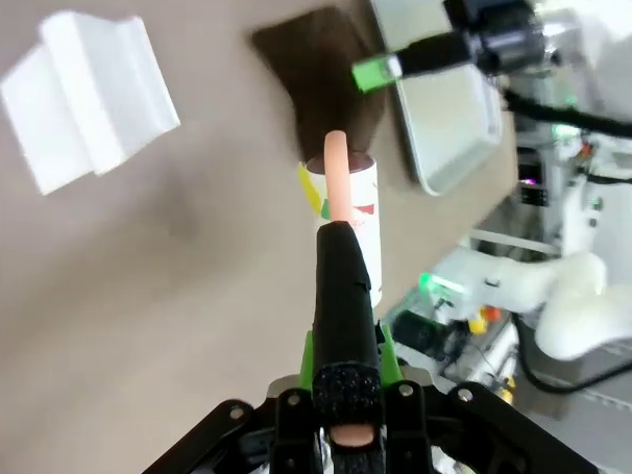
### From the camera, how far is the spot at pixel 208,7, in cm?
approx. 31.8 cm

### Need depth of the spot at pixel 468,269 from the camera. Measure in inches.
approx. 33.0 in

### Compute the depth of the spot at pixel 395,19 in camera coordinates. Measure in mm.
approx. 487 mm

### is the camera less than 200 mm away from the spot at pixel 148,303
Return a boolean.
false

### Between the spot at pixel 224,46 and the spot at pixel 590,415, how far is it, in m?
approx. 3.587 m

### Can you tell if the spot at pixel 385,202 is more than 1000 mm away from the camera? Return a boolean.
false

